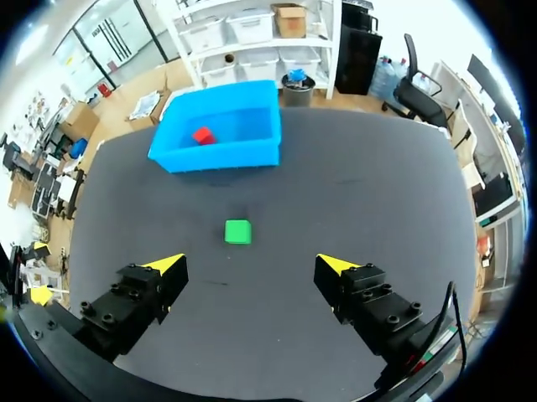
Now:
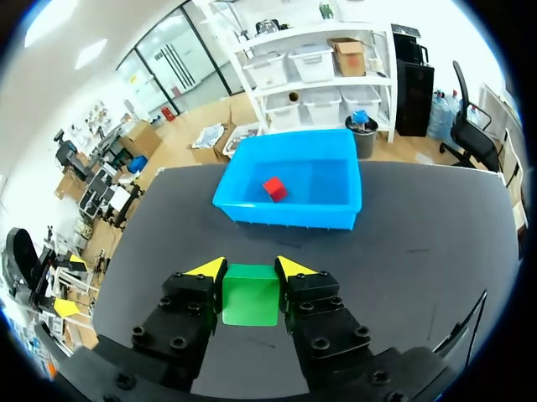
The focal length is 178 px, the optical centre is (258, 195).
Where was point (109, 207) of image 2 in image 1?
[59, 200]
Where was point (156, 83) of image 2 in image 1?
[92, 60]
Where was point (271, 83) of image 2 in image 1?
[207, 46]
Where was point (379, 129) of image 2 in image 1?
[317, 86]
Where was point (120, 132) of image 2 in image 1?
[58, 119]
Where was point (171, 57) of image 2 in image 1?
[108, 31]
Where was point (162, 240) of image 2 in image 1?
[109, 208]
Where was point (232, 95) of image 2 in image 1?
[168, 62]
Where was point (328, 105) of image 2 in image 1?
[264, 65]
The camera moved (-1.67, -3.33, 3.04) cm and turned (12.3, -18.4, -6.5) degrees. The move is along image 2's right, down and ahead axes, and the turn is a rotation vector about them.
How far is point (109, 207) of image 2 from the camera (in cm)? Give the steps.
Same point in image 1: (59, 200)
Lens distortion: too large to triangulate
Estimated depth ≈ 206.4 cm
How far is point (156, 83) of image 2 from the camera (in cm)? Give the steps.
Same point in image 1: (92, 60)
Lens distortion: too large to triangulate
Estimated depth ≈ 301.8 cm
